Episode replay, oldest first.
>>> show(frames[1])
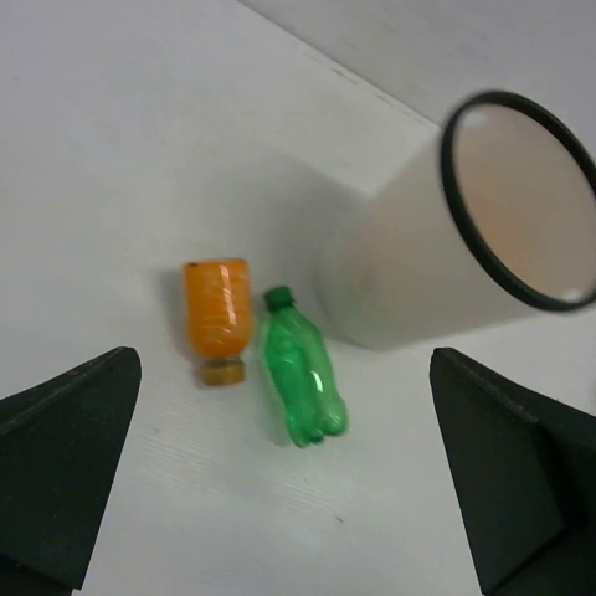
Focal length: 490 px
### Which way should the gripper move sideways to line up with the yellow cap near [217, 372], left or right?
Left.

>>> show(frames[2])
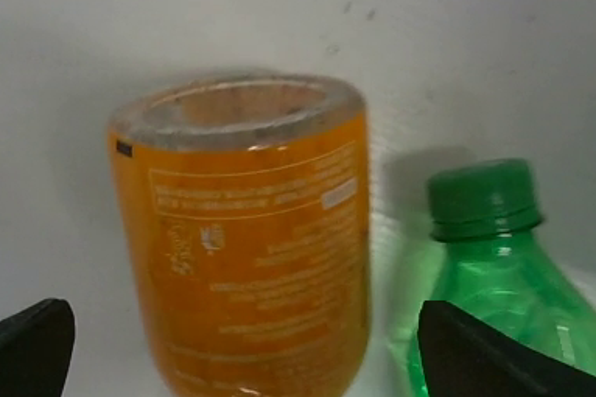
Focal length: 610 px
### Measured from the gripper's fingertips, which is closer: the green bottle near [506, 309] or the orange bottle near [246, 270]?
The orange bottle.

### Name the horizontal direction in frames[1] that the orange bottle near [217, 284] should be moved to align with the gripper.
Right.

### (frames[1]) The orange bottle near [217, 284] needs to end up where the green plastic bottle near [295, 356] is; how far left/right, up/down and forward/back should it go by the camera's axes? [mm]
Right by 68 mm, down by 69 mm and forward by 42 mm.

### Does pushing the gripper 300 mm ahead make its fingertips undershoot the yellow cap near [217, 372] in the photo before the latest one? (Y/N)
N.

